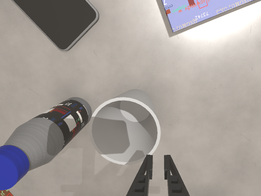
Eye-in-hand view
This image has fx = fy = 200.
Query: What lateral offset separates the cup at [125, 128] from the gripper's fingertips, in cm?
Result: 4.2 cm left.
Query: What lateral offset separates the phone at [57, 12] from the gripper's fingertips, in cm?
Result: 12.6 cm left.
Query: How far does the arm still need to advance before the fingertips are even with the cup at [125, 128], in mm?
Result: 89 mm.
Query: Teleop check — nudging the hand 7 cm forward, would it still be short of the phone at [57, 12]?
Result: Yes.
